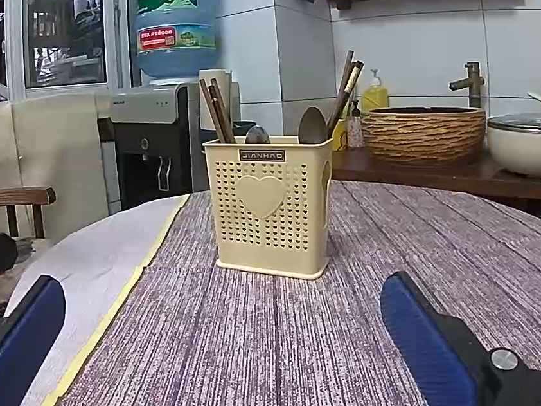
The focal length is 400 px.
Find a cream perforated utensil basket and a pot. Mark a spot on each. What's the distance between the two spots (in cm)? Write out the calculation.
Cream perforated utensil basket: pixel (269, 193), depth ≈ 43.3 cm
Pot: pixel (526, 144), depth ≈ 69.4 cm
Difference across the image ≈ 63.8 cm
Depth difference = 69.4 − 43.3 = 26.1 cm
Total distance = √(difference across the image² + depth difference²) = √(63.8² + 26.1²) = 68.9 cm
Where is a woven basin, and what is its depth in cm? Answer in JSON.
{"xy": [405, 135], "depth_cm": 92.7}
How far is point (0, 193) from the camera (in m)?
0.913
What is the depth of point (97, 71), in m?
1.312
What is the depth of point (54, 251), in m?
0.551
